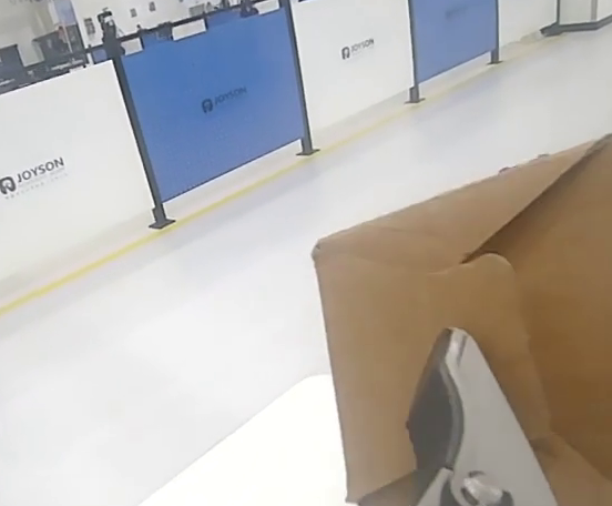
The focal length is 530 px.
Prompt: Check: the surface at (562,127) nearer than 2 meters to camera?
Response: no

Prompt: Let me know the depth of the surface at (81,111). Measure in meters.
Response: 3.007 meters

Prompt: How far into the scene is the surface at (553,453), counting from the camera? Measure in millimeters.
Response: 147 millimeters

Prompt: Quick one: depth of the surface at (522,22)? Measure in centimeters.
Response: 583.3 centimeters

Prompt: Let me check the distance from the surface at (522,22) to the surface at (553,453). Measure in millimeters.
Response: 6419 millimeters

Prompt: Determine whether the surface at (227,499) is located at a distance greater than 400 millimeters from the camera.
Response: yes

